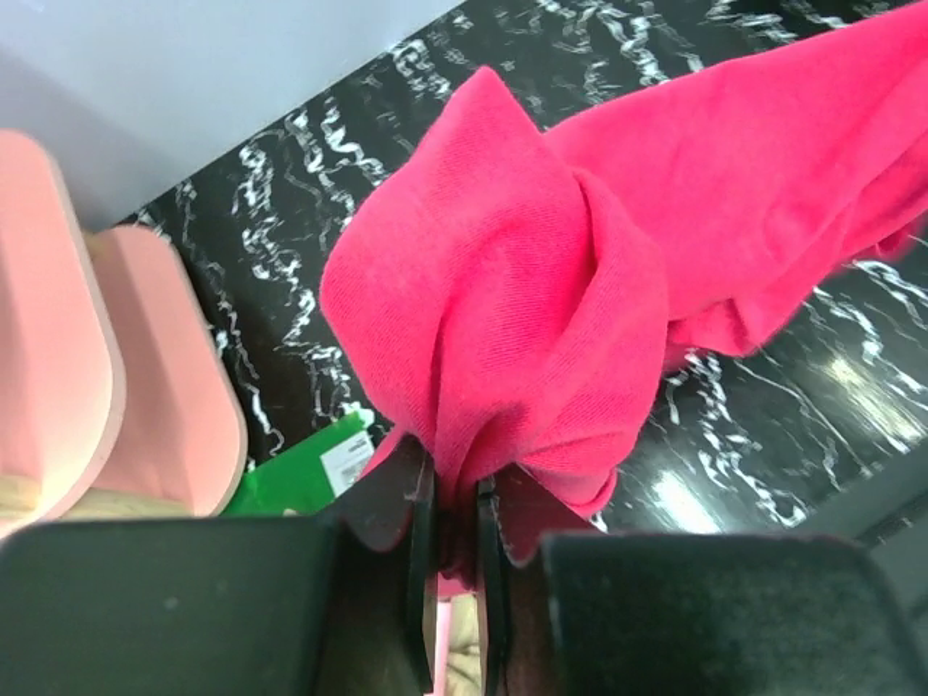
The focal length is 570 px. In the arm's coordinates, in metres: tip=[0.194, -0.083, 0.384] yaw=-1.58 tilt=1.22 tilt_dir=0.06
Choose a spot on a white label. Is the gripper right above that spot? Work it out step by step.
White label: pixel (345, 460)
Going straight down, the gripper lands at: (458, 426)
Error right in the picture ≈ -0.186 m
Error up in the picture ≈ 0.056 m (measured in the arm's xy plane; from this camera angle, the point appears below the landing spot)
Picture right, in the arm's axes = (cos(yaw), sin(yaw)) = (cos(-1.58), sin(-1.58)) = (-0.009, -1.000)
Picture up, in the arm's axes = (-sin(yaw), cos(yaw)) = (1.000, -0.009)
Move = error right × picture right + error up × picture up = -0.186 × (-0.009, -1.000) + 0.056 × (1.000, -0.009) = (0.058, 0.185) m
Goal = tip + move = (0.194, -0.083) + (0.058, 0.185) = (0.252, 0.102) m
Length of the move = √(0.058² + 0.185²) = 0.194 m
Lined up (within 0.02 m)? 0.194 ≥ 0.02, so no
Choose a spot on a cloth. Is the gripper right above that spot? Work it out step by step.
Cloth: pixel (516, 286)
Going straight down, the gripper lands at: (458, 426)
Error right in the picture ≈ 0.021 m
Error up in the picture ≈ 0.018 m
Picture right, in the arm's axes = (cos(yaw), sin(yaw)) = (cos(-1.58), sin(-1.58)) = (-0.009, -1.000)
Picture up, in the arm's axes = (-sin(yaw), cos(yaw)) = (1.000, -0.009)
Move = error right × picture right + error up × picture up = 0.021 × (-0.009, -1.000) + 0.018 × (1.000, -0.009) = (0.018, -0.021) m
Goal = tip + move = (0.194, -0.083) + (0.018, -0.021) = (0.212, -0.104) m
Length of the move = √(0.018² + (-0.021)²) = 0.028 m
Lined up (within 0.02 m)? 0.028 ≥ 0.02, so no
